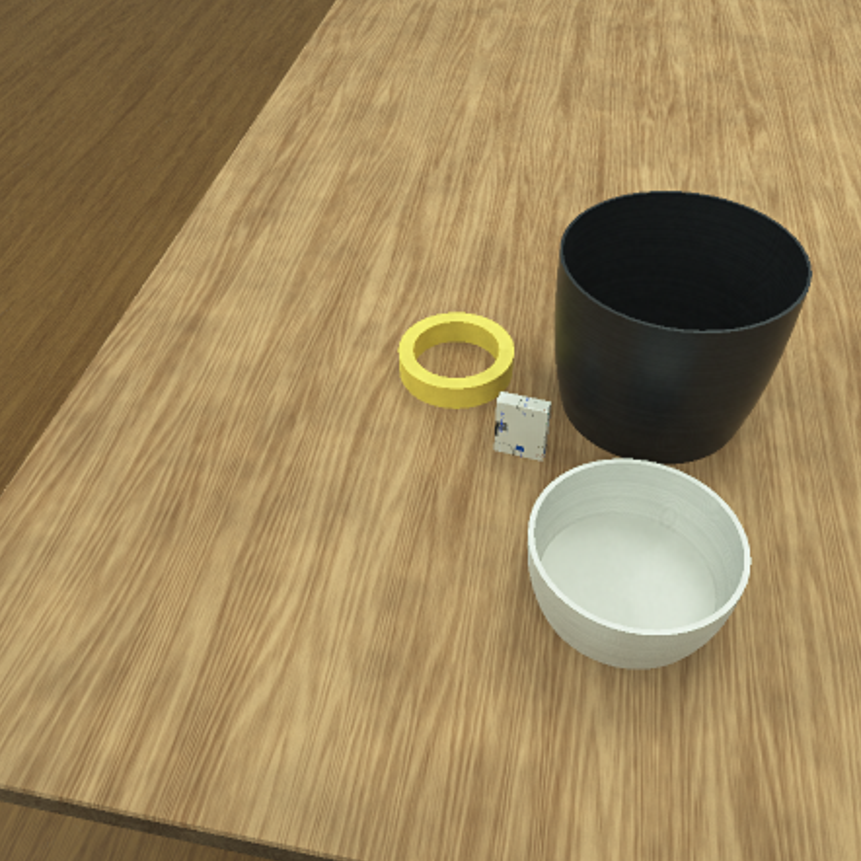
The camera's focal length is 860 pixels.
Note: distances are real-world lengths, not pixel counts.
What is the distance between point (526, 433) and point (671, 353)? 0.14 m.
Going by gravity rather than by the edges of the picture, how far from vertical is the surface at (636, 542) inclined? 90°.
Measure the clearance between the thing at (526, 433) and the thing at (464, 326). 0.04 m.
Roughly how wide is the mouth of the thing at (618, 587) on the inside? 0.13 m.
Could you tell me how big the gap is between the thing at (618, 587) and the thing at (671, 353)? 0.04 m.
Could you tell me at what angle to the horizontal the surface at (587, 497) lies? 81°.
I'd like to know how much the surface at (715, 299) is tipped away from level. 84°.
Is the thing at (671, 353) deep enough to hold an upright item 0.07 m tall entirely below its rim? Yes.
